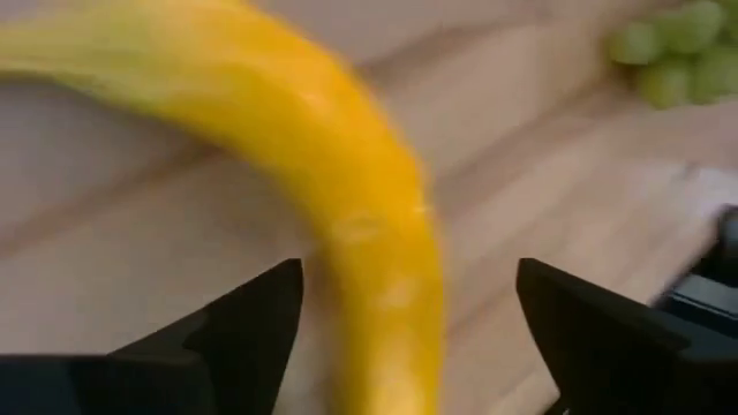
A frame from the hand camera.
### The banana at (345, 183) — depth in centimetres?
9.0 cm.

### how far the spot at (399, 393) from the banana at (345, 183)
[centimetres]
7.5 cm.

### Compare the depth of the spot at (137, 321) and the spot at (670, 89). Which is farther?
The spot at (670, 89).

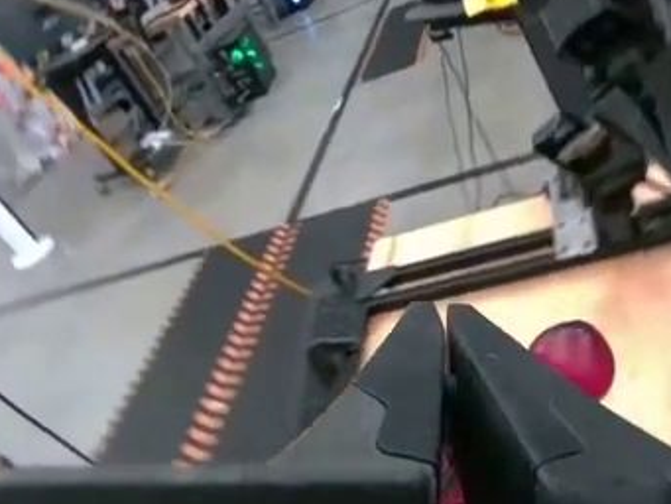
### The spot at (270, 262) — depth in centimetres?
296.1 cm.

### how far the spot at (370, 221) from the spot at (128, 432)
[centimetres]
127.9 cm.

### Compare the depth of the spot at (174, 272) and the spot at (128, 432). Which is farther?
The spot at (174, 272).

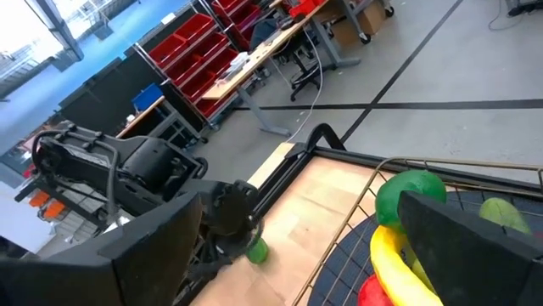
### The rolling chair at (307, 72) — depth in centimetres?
334.8 cm.

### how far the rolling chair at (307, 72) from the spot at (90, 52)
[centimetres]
331.9 cm.

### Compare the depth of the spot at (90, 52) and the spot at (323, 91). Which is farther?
The spot at (90, 52).

